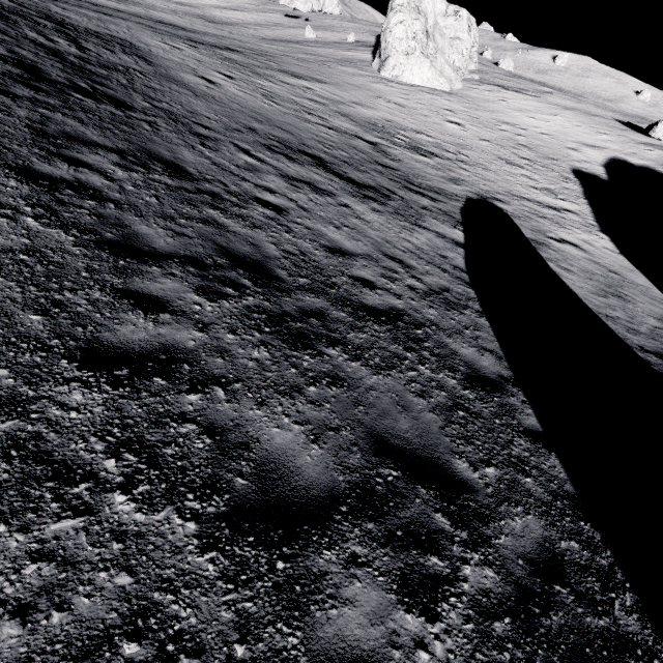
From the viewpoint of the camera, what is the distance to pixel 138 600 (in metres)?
2.07

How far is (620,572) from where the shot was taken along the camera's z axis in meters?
3.54

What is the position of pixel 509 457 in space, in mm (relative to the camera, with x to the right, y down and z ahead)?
(2336, 1655, 4359)

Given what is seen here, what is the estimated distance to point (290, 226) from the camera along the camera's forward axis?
7.61 meters

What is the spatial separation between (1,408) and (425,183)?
1624 cm

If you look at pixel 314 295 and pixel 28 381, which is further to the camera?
pixel 314 295

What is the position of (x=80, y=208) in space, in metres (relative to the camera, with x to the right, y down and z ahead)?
(-3.79, -1.85, 5.01)

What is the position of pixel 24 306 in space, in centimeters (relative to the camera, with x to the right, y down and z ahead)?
(-313, -26, 338)

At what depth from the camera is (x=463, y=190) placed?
16328 mm

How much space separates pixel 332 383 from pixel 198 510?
2.06 metres

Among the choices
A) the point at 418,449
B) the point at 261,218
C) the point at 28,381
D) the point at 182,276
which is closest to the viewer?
the point at 28,381

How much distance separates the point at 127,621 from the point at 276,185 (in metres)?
9.22

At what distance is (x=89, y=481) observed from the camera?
245cm

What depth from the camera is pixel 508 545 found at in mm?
3344

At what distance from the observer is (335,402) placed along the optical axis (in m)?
3.96

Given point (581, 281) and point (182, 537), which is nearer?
point (182, 537)

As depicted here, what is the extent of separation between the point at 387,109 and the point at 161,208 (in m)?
23.3

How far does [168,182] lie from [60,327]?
4.69 meters

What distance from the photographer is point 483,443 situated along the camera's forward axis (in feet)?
14.4

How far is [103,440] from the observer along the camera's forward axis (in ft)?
8.84

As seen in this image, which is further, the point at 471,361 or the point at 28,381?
the point at 471,361

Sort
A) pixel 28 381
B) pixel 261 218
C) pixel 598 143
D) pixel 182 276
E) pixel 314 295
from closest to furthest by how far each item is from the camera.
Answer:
1. pixel 28 381
2. pixel 182 276
3. pixel 314 295
4. pixel 261 218
5. pixel 598 143

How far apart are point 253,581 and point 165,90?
15.4 m
